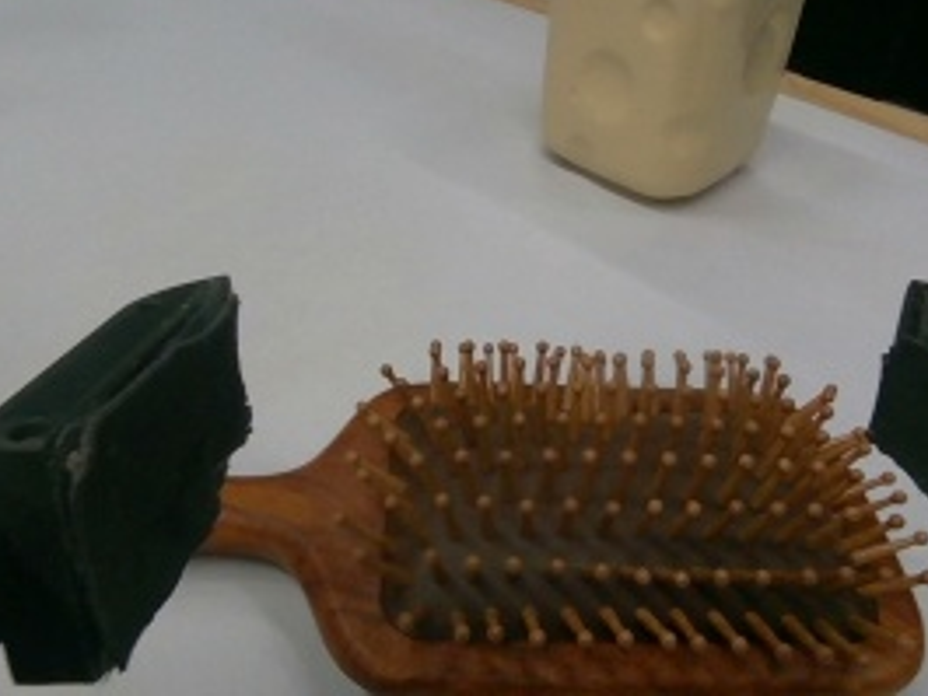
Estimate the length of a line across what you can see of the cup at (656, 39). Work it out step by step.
Real span ~ 9.8 cm
Edges: (549, 20), (783, 62)
Span in the image = sqrt((783 - 549)**2 + (62 - 20)**2) = 238 px
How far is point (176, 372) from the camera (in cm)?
7.7
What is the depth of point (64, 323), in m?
0.239
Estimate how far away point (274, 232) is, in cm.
29.0
